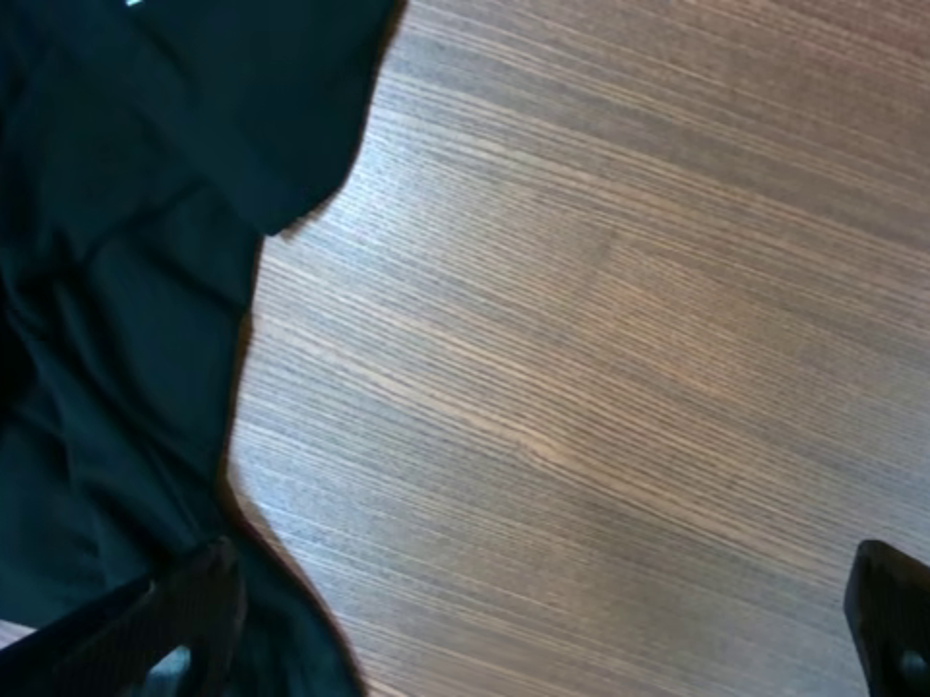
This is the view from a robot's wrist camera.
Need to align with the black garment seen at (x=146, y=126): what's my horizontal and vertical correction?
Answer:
Left by 15.5 centimetres, then up by 4.4 centimetres.
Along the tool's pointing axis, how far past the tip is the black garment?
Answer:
18.2 centimetres.
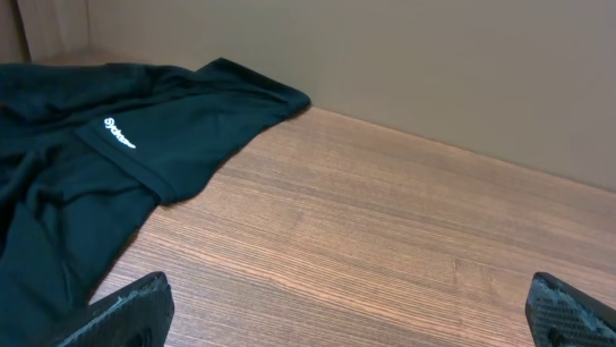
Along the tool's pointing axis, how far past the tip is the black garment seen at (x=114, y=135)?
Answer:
29.8 centimetres.
